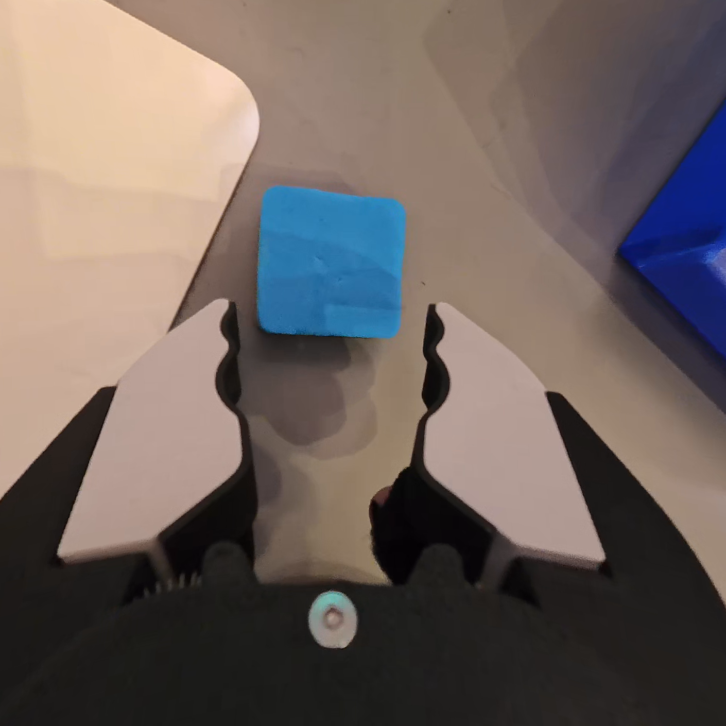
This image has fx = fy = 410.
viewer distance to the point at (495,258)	0.179 meters
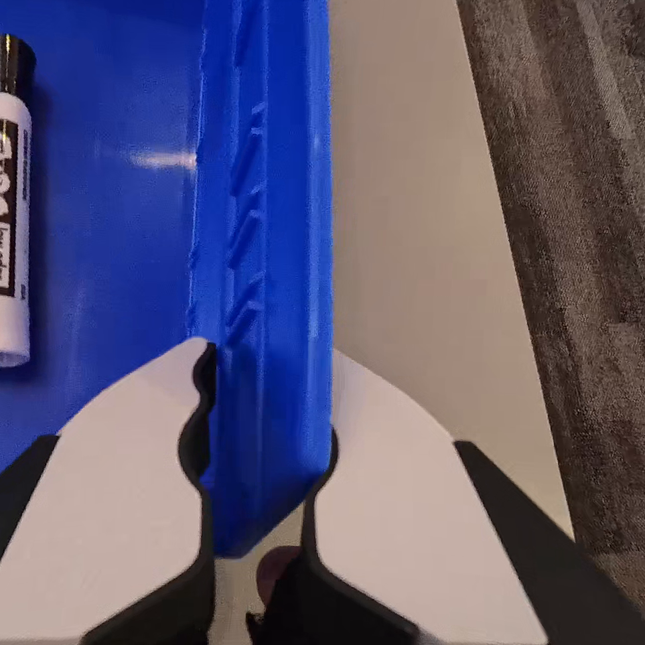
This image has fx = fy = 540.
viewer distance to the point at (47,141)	0.198 meters
